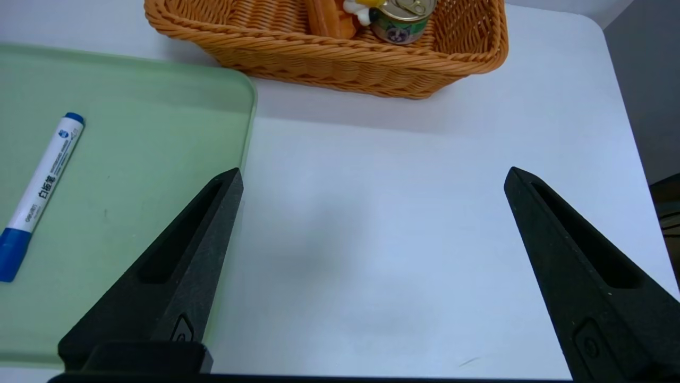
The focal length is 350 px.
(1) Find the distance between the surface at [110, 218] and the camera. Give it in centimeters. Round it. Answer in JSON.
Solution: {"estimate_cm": 28}
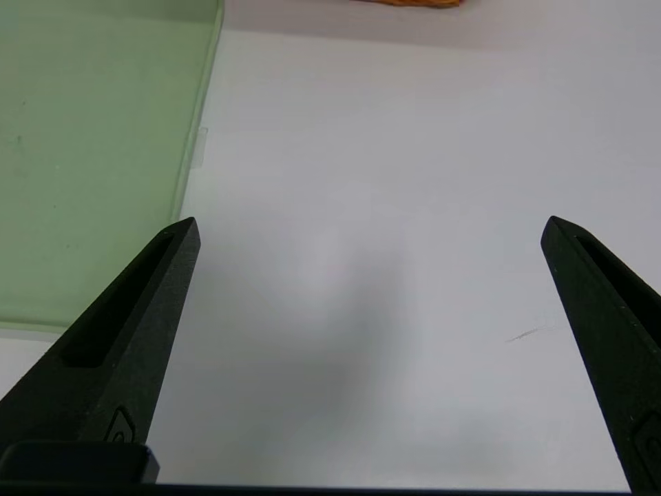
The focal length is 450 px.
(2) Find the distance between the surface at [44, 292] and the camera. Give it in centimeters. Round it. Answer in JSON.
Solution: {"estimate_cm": 24}
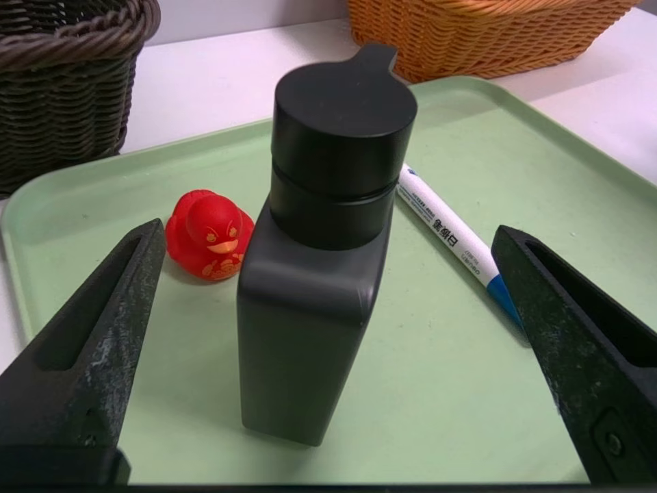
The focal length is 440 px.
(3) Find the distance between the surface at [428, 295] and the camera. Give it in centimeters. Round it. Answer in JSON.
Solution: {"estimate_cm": 24}
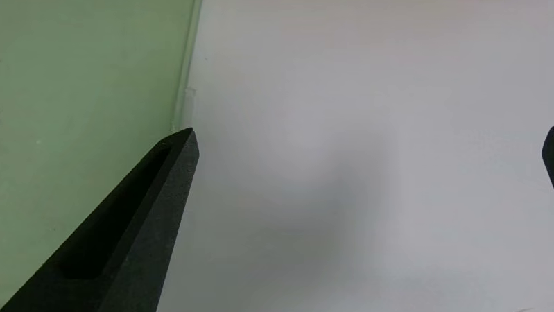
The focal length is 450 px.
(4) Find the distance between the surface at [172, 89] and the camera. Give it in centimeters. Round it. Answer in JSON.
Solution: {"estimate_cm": 28}
